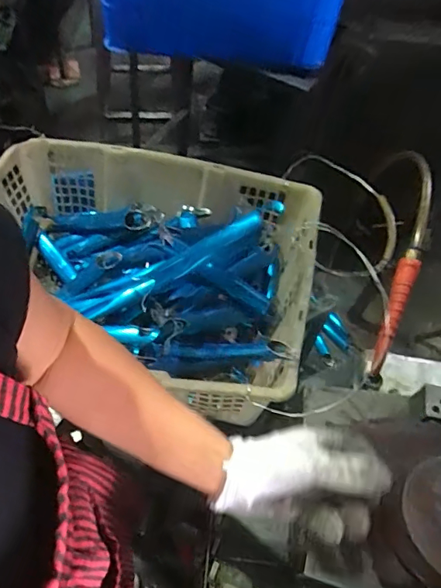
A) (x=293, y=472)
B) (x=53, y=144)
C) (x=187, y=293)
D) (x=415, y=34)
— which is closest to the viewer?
(x=293, y=472)

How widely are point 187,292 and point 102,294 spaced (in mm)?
127

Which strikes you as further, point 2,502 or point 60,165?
point 60,165

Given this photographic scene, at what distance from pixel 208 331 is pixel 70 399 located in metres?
0.319

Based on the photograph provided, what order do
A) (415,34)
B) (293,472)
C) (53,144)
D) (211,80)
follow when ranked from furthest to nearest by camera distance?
1. (211,80)
2. (415,34)
3. (53,144)
4. (293,472)

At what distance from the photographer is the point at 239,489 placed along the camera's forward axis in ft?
1.094

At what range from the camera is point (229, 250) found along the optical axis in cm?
60.7

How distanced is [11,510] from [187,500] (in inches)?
38.60

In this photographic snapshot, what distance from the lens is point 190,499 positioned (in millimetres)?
1115

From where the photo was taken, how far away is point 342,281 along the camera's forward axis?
1.467 metres

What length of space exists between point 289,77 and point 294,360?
802mm

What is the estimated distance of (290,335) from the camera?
0.562 metres

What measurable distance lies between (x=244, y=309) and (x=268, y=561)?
0.322 m

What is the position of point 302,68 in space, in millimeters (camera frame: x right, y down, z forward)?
(171, -487, 1130)

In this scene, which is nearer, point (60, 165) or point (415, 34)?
point (60, 165)

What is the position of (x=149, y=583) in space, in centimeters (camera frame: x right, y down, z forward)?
(-16.8, 69.7, 100.8)

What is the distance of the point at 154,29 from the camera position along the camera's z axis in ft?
3.536

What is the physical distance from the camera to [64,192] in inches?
30.87

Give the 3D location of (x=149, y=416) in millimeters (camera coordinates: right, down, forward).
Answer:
(-59, 100, 359)

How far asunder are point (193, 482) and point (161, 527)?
0.872 meters

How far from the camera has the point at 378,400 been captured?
56.6 cm

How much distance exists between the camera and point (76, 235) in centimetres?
77.1

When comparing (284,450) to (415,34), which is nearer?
(284,450)
